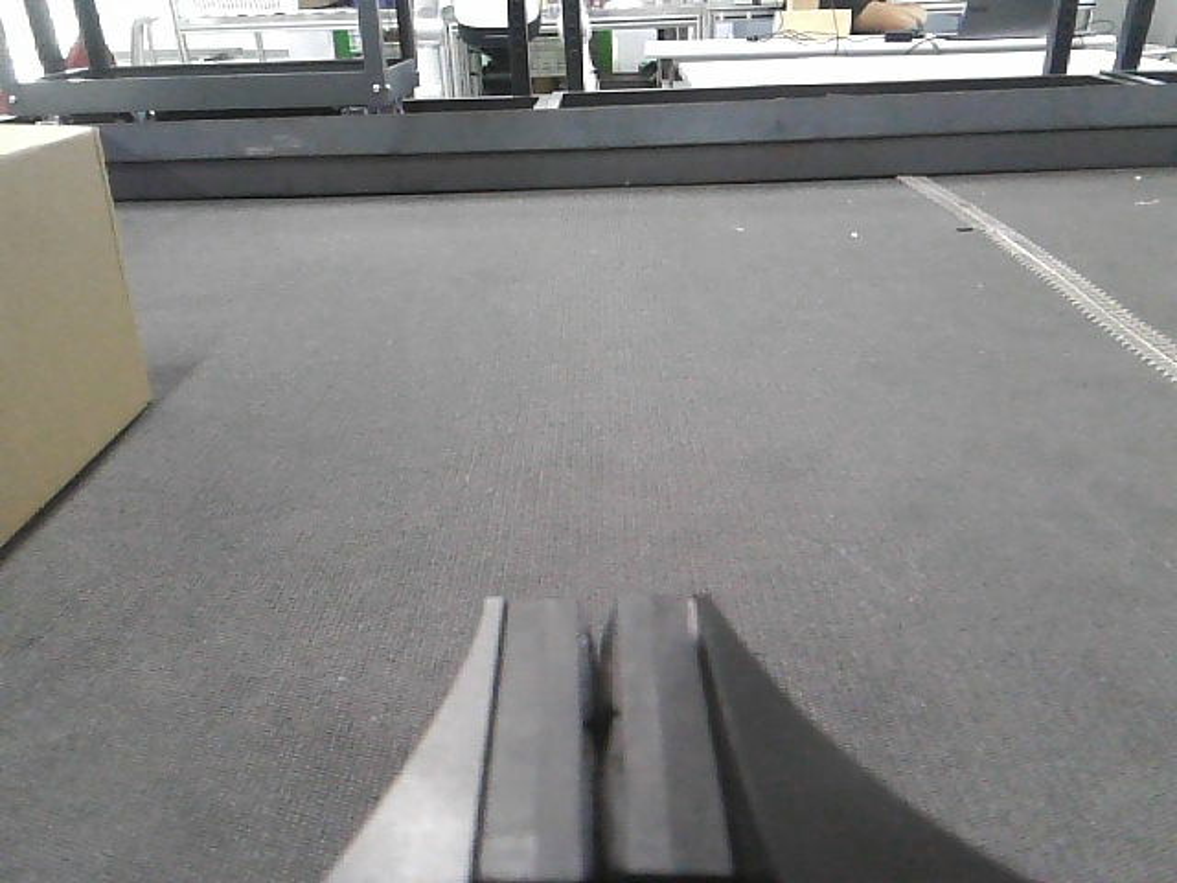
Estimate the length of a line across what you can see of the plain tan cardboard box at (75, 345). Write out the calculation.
Actual size ≈ 16.8 cm
Opposite edges: (75, 127), (75, 475)
Size in the image = 475 - 127 = 348 px
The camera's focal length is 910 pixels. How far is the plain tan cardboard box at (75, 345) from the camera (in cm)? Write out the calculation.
Distance = focal length * actual size / size in the image = 910 * 16.8 / 348 = 43.9 cm
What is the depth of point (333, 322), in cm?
62.8
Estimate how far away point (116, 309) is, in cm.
47.4
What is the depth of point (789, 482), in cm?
41.2
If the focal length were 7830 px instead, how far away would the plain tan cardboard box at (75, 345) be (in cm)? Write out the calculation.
Distance = focal length * actual size / size in the image = 7830 * 16.8 / 348 = 378.0 cm
